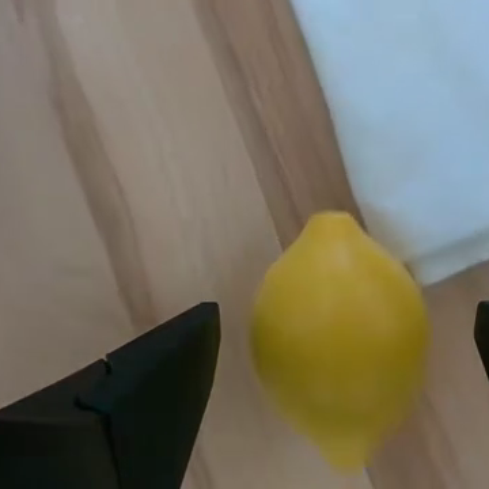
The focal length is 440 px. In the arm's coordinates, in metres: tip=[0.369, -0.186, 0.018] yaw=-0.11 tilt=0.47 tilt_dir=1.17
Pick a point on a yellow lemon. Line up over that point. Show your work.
Yellow lemon: pixel (340, 328)
Where the gripper would land: (352, 325)
Error right in the image ≈ -0.004 m
Error up in the image ≈ 0.000 m
Image right, in the arm's axes = (cos(yaw), sin(yaw)) = (cos(-0.11), sin(-0.11)) = (0.994, -0.110)
Image up, in the arm's axes = (-sin(yaw), cos(yaw)) = (0.110, 0.994)
Move = error right * image right + error up * image up = -0.004 * (0.994, -0.110) + 0.000 * (0.110, 0.994) = (-0.004, 0.000) m
New position = tip + move = (0.369, -0.186) + (-0.004, 0.000) = (0.365, -0.186) m
Length of the move = sqrt((-0.004)^2 + 0.000^2) = 0.004 m
Lined up already (within 0.02 m)? 0.004 < 0.02, so yes
